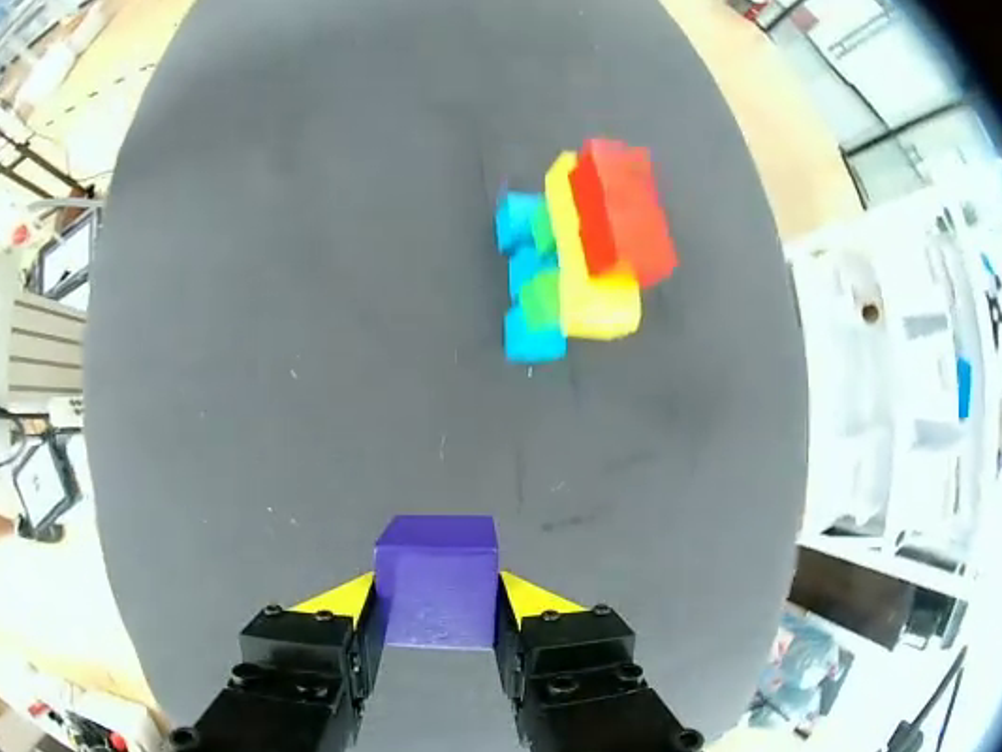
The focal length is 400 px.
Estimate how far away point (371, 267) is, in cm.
24.1
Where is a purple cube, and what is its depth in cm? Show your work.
Location: (433, 561)
Endpoints: (376, 582), (497, 582)
Apparent span = 497 - 376 = 121 px
Actual span ~ 3.3 cm
Distance = focal length * actual span / apparent span = 400 * 3.3 / 121 = 10.9 cm
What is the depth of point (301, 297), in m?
0.237
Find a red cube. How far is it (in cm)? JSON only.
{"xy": [621, 217], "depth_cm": 13.7}
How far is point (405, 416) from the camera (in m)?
0.249
